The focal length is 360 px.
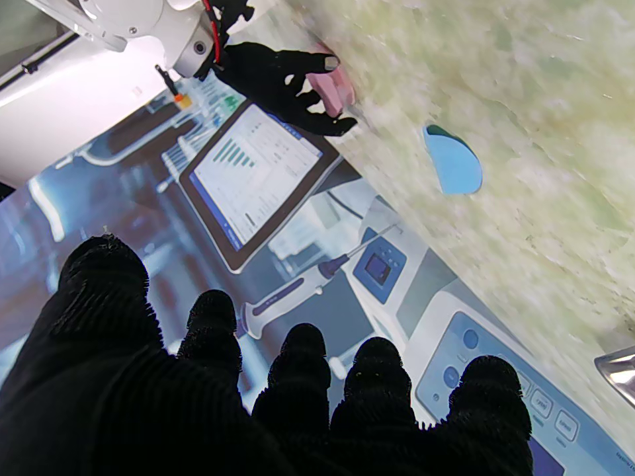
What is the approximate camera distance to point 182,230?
3.007ft

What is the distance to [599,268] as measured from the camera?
0.902ft

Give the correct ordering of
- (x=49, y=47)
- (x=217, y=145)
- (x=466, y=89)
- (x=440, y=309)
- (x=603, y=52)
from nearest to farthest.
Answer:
(x=603, y=52) → (x=466, y=89) → (x=440, y=309) → (x=217, y=145) → (x=49, y=47)

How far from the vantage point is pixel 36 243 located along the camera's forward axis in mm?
1011

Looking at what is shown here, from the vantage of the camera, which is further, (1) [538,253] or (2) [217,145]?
(2) [217,145]

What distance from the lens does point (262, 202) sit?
0.886 m

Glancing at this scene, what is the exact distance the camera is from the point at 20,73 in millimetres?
1165

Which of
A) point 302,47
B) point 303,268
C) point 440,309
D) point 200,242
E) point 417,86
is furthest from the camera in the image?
point 200,242

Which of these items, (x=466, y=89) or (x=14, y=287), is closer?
(x=466, y=89)

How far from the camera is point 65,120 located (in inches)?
110.78

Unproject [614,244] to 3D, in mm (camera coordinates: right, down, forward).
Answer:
(185, 4, 243)

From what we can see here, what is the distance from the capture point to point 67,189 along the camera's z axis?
1071mm

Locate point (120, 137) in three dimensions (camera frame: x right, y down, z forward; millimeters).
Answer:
(-643, -327, 1119)

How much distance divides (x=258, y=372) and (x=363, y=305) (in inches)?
9.59

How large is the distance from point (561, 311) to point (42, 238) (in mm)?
1250

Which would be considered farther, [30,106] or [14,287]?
[30,106]

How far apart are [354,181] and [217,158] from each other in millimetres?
407

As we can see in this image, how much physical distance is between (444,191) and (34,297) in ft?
3.532

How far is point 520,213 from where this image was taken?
0.317 m

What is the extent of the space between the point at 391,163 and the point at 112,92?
2942 millimetres

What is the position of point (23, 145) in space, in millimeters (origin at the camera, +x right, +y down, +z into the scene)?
(-2596, -816, 2941)

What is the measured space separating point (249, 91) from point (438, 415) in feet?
1.826

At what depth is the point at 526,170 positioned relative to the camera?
0.267 meters
